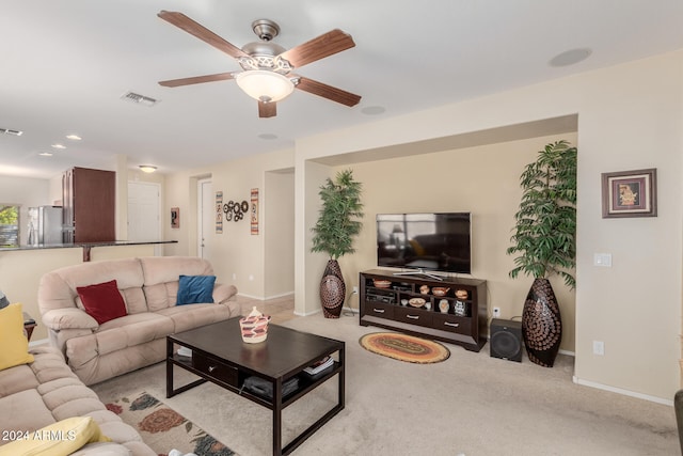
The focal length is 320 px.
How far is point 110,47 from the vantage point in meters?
2.30

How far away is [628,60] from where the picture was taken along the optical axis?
8.29ft

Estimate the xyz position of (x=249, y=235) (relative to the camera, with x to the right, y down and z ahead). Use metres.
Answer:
(-1.76, 0.14, 6.10)

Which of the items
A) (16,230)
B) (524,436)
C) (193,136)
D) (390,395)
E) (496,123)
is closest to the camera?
(524,436)

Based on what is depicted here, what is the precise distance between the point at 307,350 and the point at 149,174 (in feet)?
23.8

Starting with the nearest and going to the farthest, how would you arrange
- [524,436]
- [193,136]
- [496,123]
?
[524,436]
[496,123]
[193,136]

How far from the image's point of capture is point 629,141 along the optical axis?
2.55 meters

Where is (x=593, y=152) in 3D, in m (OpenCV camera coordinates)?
(2.13, -0.64, 2.70)

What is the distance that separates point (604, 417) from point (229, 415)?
2653mm

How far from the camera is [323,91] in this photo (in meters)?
2.26

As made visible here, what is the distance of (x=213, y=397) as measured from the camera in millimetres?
2494

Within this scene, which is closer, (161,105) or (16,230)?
(161,105)

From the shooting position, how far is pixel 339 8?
1902 millimetres

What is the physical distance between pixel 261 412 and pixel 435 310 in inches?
89.0

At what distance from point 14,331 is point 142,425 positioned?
1.00 metres

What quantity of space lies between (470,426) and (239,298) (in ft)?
15.6

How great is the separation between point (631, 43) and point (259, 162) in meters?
5.03

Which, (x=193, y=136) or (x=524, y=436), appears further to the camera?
(x=193, y=136)

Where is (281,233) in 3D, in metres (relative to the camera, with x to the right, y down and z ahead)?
(-1.15, 0.10, 6.08)

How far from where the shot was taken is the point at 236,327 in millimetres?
2709

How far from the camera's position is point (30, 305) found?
362 centimetres

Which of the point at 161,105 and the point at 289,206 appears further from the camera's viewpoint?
the point at 289,206

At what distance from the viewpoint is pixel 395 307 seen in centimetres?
403
